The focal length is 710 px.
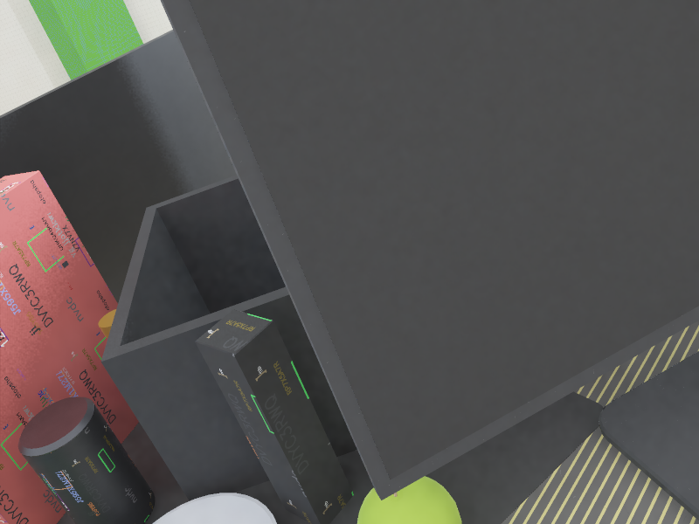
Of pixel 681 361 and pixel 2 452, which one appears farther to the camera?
pixel 2 452

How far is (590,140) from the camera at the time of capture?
0.347 m

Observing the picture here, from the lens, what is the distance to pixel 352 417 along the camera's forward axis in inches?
14.14

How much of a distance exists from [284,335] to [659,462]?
0.288 metres

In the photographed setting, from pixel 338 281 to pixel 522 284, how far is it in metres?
0.103

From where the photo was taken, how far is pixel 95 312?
0.710 m

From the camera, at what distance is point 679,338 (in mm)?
608

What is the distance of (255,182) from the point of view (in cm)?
29.4

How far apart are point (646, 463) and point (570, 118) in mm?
288

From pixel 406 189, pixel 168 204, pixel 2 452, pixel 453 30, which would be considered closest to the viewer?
pixel 453 30

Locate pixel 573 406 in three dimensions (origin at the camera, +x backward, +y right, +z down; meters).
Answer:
(-0.581, 0.184, 0.119)

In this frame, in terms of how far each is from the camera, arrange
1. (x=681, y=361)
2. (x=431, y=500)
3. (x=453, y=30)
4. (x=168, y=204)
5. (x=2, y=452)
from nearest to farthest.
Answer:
1. (x=453, y=30)
2. (x=431, y=500)
3. (x=681, y=361)
4. (x=2, y=452)
5. (x=168, y=204)

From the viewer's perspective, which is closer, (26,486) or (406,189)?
(406,189)

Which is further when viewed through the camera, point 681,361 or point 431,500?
point 681,361

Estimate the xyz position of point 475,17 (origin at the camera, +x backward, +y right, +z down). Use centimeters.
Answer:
(-30.1, 5.4, -10.5)

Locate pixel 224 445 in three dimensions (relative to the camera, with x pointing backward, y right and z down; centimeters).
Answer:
(-59.5, -10.6, 15.5)

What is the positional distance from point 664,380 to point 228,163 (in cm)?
87.2

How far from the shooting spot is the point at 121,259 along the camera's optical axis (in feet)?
3.656

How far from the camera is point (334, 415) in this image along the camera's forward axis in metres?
0.596

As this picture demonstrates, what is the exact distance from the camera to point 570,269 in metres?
0.374

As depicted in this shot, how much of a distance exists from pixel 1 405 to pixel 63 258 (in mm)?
146

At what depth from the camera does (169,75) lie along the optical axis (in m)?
1.141

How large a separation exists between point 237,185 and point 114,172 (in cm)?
38.4
